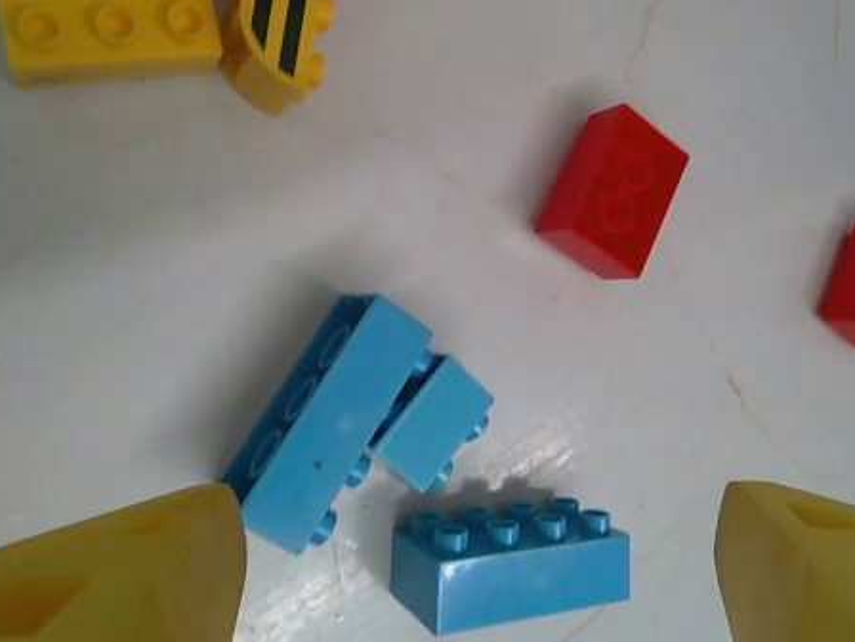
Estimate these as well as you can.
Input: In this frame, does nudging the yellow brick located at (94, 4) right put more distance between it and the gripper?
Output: No.
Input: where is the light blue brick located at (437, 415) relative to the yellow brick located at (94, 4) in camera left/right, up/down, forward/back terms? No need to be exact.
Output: Right by 8 cm; down by 10 cm; forward by 2 cm.
